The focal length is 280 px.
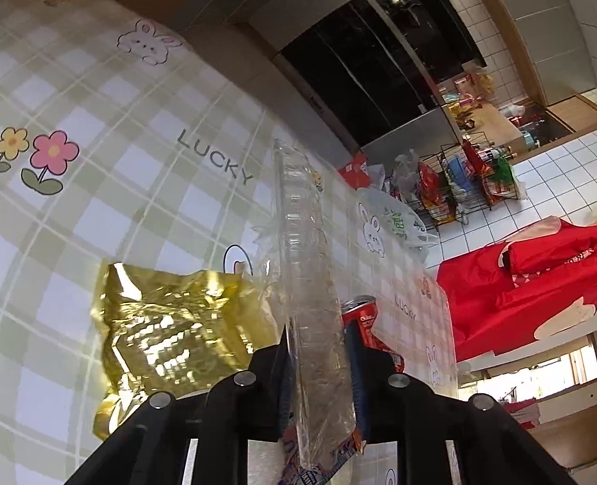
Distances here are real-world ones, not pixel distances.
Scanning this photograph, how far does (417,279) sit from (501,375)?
14.491 ft

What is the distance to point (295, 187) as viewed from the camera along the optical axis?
16.0cm

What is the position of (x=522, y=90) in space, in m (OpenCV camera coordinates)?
(1.921, -1.380, 1.621)

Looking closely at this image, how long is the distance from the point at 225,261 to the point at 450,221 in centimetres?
157.0

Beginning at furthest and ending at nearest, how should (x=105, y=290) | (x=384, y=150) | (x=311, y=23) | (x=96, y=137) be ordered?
(x=384, y=150), (x=311, y=23), (x=96, y=137), (x=105, y=290)

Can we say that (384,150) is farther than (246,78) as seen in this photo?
Yes

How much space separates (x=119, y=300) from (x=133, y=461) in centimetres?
13.0

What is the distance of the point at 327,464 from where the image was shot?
0.604 ft

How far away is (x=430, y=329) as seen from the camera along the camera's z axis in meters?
0.565

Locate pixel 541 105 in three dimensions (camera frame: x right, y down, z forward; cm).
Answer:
(193.7, -116.4, 143.7)

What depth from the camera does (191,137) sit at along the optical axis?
24.9 cm

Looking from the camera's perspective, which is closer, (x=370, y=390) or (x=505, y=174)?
(x=370, y=390)

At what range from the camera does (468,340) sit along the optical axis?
2.499 ft

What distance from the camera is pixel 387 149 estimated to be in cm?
184.2

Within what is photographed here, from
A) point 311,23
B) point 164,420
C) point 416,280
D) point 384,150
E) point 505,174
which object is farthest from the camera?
point 384,150

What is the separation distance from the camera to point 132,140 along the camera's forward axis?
0.197 m

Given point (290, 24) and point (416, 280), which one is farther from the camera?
point (290, 24)

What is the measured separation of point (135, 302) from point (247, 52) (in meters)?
1.745

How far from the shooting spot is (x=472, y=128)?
168.1 centimetres

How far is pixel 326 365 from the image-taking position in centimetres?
11.4

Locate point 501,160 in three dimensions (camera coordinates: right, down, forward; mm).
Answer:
(1070, -453, 1172)

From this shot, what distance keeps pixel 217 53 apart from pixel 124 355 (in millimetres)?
1490
